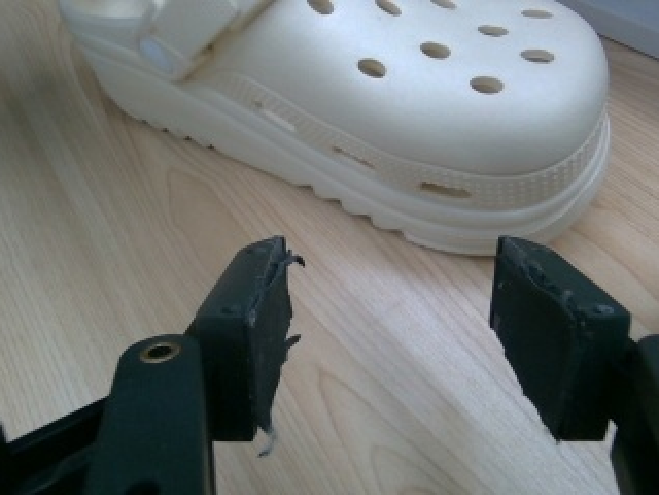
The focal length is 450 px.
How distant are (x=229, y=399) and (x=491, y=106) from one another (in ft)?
0.348

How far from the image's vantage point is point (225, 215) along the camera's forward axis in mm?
204

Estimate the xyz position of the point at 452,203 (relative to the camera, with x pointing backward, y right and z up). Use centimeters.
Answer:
(-15.2, 4.2, 1.5)

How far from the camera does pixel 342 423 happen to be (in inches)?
5.93

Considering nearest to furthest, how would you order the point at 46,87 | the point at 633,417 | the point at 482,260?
1. the point at 633,417
2. the point at 482,260
3. the point at 46,87

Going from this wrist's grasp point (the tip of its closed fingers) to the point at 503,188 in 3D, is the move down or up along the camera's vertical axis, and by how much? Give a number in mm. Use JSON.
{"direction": "up", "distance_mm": 25}

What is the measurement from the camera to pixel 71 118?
0.256m

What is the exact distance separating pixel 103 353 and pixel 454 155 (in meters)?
0.150

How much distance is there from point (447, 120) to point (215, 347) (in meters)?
0.096

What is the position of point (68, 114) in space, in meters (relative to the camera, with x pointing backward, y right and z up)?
(-0.258, -0.145, 0.074)

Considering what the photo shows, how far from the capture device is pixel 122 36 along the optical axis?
18.3 centimetres

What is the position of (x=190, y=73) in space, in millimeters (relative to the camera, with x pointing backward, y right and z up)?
(-176, -54, 68)

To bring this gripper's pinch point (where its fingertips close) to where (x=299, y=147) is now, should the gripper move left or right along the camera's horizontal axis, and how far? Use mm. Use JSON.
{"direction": "left", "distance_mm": 27}

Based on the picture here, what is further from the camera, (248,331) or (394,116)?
(394,116)

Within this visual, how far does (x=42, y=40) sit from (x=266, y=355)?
0.322 meters

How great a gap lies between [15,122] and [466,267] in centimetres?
25.9

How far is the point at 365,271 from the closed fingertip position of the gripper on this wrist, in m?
0.066

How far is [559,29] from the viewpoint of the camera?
0.137 metres

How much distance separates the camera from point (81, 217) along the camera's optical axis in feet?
0.710

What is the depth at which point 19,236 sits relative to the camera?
0.711 ft

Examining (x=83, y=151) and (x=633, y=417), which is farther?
(x=83, y=151)

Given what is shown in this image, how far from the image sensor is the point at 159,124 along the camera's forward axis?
9.02 inches

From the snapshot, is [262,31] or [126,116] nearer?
[262,31]

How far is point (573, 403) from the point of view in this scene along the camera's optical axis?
0.233 feet

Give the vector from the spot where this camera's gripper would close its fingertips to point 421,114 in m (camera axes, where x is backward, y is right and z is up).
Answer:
(-0.023, 0.012, 0.047)

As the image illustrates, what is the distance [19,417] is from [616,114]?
0.911ft

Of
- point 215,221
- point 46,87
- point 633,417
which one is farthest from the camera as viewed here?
point 46,87
